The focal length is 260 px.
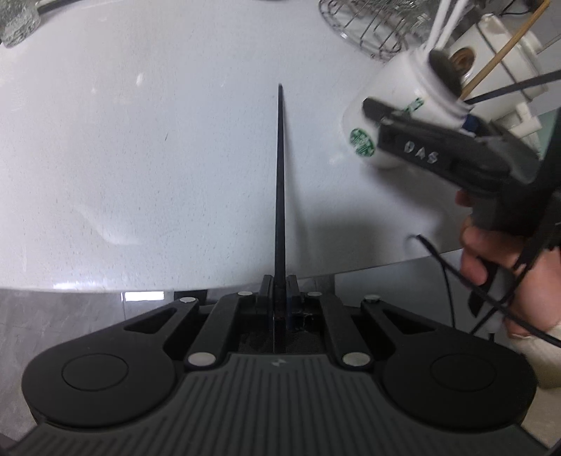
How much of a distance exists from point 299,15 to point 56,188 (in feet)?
1.19

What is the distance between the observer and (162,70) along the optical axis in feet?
0.70

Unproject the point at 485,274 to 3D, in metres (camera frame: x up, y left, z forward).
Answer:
(-0.038, -0.144, 0.139)

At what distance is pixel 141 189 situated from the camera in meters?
0.19

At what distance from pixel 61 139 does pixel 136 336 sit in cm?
22.6

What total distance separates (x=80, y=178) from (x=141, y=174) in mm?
59

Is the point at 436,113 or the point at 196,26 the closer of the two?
the point at 436,113

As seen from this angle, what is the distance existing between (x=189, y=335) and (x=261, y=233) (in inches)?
5.30

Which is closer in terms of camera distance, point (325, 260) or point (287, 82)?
point (325, 260)

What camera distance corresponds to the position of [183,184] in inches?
7.85

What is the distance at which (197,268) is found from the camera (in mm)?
190

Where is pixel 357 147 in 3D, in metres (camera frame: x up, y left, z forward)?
(0.072, -0.076, 0.244)

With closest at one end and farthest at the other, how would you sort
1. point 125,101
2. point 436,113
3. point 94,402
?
point 94,402, point 436,113, point 125,101

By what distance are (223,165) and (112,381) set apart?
0.19 metres

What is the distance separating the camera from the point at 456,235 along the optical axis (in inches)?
10.83

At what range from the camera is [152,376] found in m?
0.05

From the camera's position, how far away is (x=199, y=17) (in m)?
0.24

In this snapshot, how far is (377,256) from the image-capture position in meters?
0.23

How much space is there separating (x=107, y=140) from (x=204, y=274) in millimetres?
146

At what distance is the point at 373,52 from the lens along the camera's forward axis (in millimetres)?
306

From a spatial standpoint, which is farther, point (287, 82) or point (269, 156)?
point (287, 82)

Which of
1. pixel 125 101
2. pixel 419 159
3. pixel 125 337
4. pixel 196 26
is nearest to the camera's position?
pixel 125 337

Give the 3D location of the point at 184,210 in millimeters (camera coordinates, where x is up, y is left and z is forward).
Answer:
(8, 74, 196)
